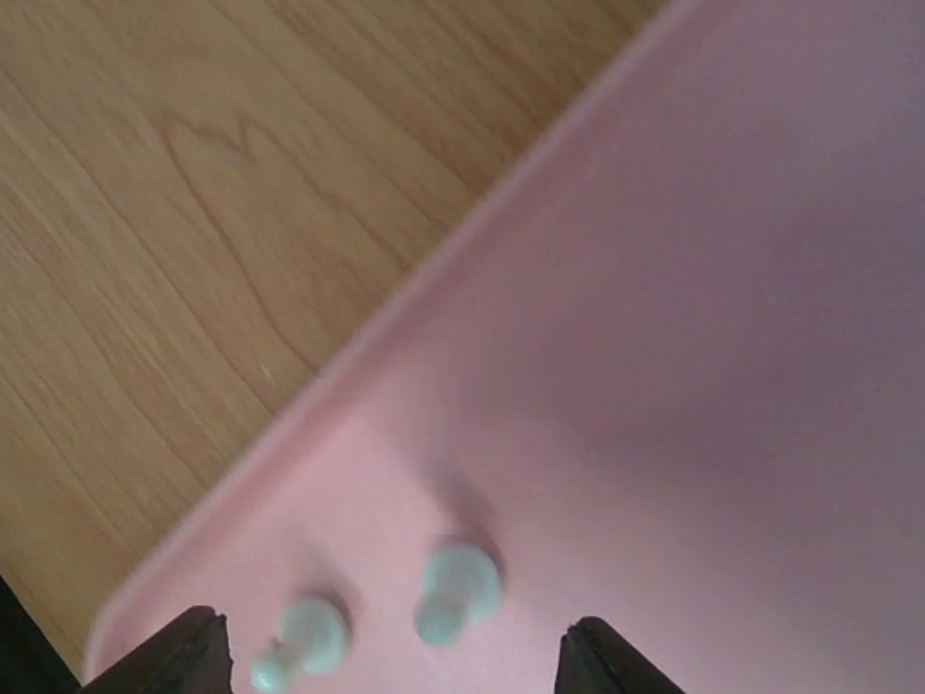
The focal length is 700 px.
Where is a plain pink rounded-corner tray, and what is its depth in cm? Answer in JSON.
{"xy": [665, 379], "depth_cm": 12.0}
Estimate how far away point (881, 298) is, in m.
0.11
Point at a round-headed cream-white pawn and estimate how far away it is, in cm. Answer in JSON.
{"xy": [310, 645], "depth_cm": 14.5}
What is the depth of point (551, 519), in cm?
12.9
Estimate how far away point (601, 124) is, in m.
0.12
